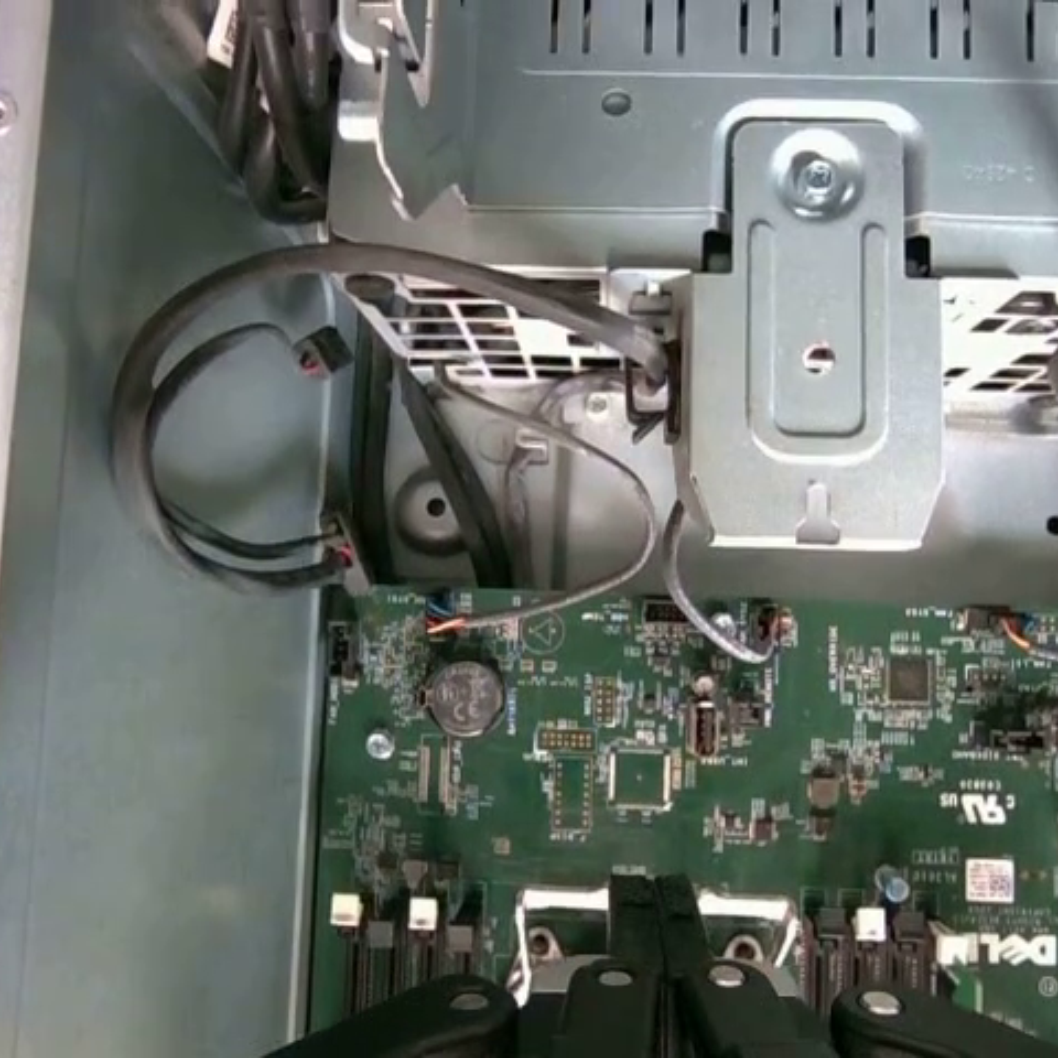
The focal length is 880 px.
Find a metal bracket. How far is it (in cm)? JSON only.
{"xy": [812, 364], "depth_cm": 16.6}
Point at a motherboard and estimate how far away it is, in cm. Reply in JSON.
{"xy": [909, 803], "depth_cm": 23.9}
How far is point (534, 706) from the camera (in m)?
0.244
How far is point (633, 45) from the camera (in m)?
0.174
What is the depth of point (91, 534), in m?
0.137
